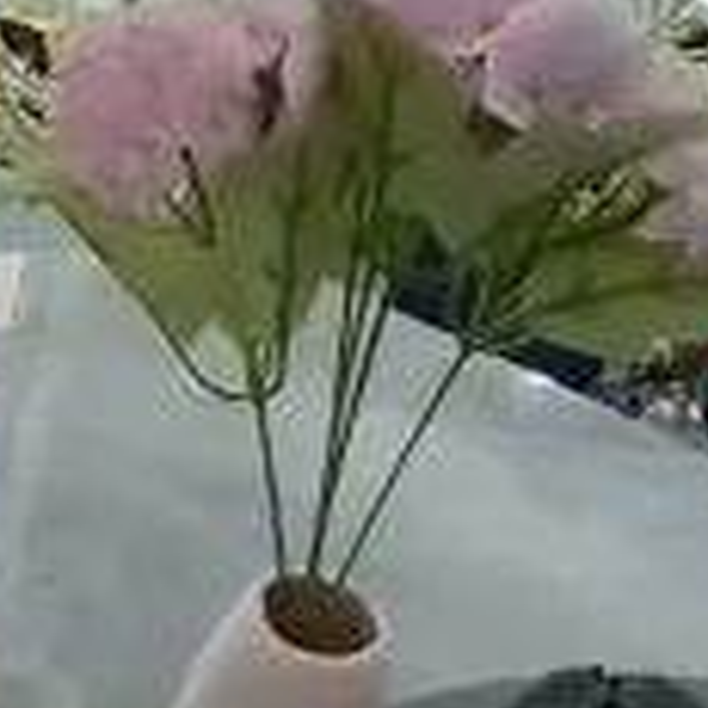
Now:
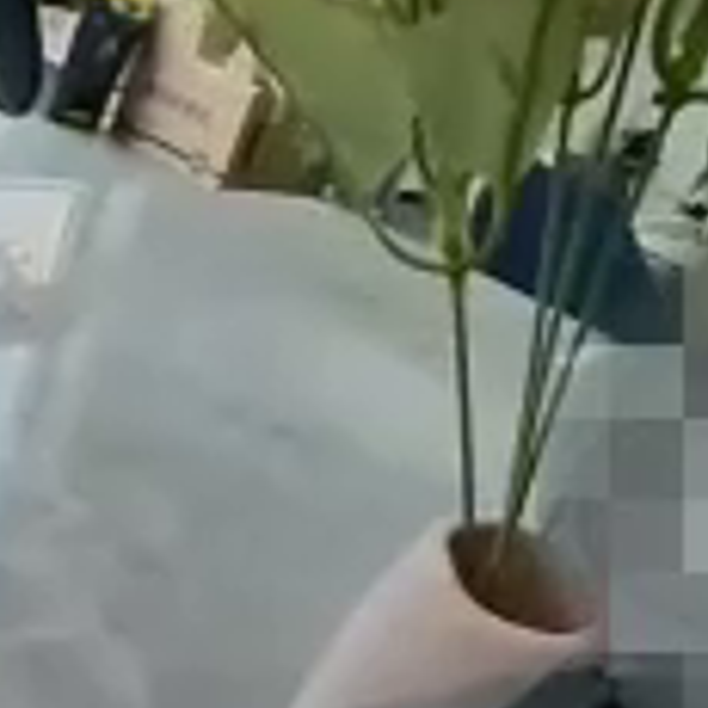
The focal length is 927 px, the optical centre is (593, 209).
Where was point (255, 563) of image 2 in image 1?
[181, 603]
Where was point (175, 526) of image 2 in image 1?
[112, 574]
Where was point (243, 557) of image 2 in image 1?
[170, 598]
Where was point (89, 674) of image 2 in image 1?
[39, 700]
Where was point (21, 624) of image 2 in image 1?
out of view
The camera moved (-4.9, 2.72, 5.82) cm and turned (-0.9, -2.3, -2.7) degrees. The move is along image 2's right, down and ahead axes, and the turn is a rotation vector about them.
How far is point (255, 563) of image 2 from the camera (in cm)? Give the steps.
In image 1: (181, 603)
Lens distortion: too large to triangulate
Estimated depth: about 34.3 cm
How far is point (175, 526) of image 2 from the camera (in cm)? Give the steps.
In image 1: (112, 574)
Lens distortion: too large to triangulate
Estimated depth: about 34.2 cm
